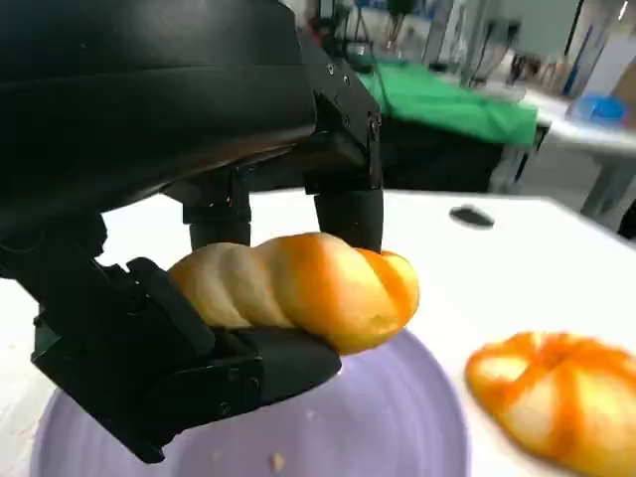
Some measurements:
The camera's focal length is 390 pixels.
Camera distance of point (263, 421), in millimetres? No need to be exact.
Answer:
210 millimetres
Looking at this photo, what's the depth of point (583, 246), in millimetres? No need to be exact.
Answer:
483 millimetres
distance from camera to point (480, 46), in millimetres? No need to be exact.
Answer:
1250 millimetres
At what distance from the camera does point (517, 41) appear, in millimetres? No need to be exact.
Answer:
1154 millimetres
